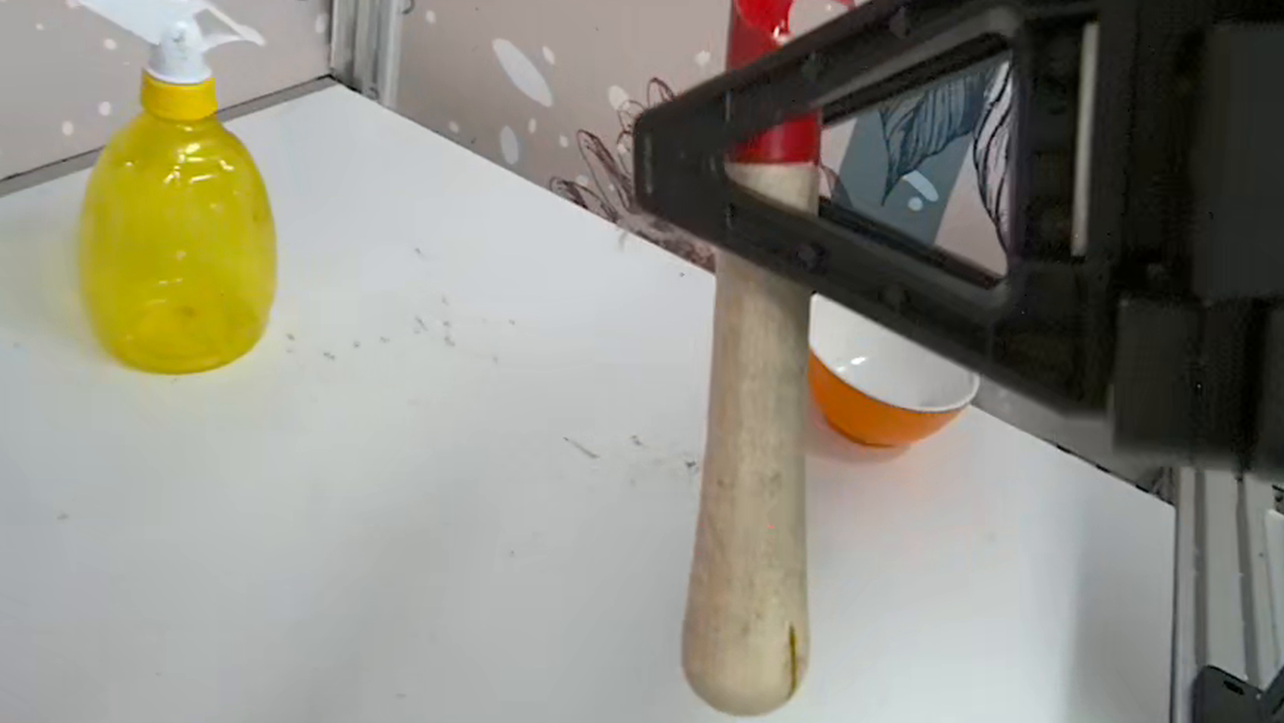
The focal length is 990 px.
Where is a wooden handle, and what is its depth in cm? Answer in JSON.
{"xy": [748, 641], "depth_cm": 15.8}
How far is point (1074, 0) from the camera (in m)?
0.124
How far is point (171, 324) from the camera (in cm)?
49.5
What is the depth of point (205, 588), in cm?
42.0
